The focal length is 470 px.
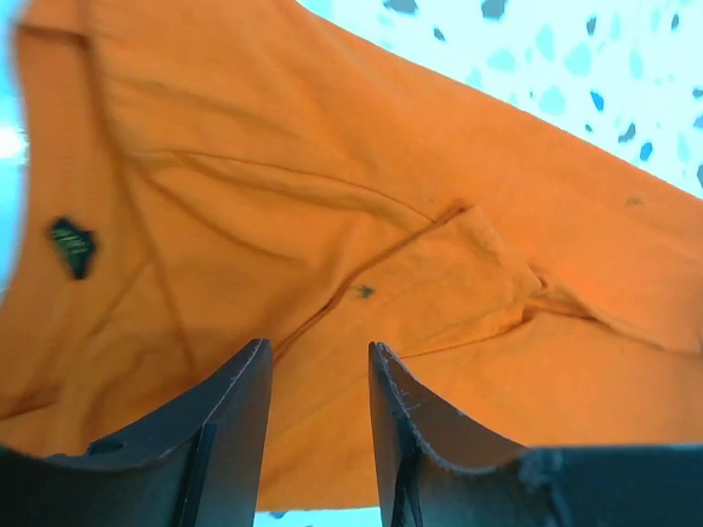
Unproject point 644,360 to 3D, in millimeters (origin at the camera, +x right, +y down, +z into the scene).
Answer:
(200, 66, 320)

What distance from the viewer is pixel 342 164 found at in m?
0.188

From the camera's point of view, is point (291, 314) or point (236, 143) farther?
point (291, 314)

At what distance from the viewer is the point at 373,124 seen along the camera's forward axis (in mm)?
189

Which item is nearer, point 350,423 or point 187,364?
point 187,364

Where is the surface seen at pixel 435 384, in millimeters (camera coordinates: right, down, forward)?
(42, 61, 236)

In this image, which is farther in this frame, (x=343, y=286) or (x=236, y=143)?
(x=343, y=286)

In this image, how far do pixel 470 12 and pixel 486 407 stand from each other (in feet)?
0.670

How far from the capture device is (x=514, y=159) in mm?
241

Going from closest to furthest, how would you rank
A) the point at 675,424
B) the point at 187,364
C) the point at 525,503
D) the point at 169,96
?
the point at 525,503, the point at 169,96, the point at 187,364, the point at 675,424

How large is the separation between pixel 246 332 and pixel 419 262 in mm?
81

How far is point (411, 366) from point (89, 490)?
194 millimetres

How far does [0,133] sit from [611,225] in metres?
0.312

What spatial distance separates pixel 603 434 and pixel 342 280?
221mm

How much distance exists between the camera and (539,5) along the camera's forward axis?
0.258 m

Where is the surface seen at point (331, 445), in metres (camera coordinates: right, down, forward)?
(-0.009, 0.083, 0.213)

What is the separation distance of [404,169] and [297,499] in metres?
0.153

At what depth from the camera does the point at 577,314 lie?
284mm

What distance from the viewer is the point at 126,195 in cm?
16.9

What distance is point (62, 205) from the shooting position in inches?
6.35

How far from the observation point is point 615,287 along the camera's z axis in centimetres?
30.0

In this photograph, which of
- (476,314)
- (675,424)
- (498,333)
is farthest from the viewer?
(675,424)

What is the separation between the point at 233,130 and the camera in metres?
0.167
